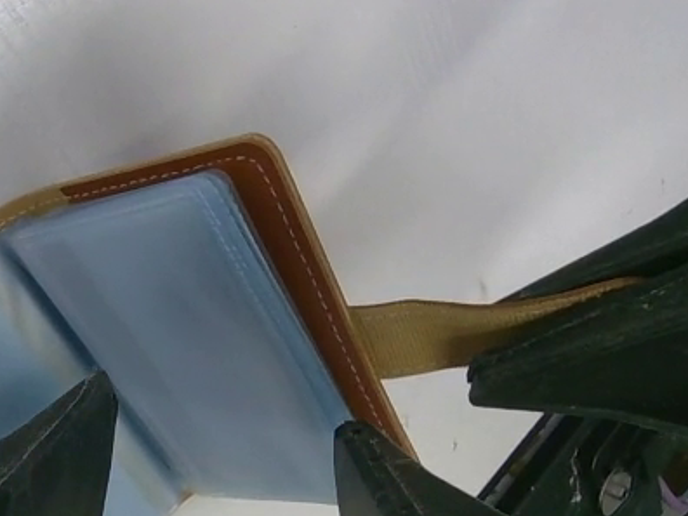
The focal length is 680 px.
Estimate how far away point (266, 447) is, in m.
0.17
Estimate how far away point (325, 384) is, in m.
0.15
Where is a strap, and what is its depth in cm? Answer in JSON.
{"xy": [410, 336], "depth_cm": 13.9}
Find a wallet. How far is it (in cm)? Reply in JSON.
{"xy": [174, 275], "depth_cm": 14.0}
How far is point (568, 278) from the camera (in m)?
0.12
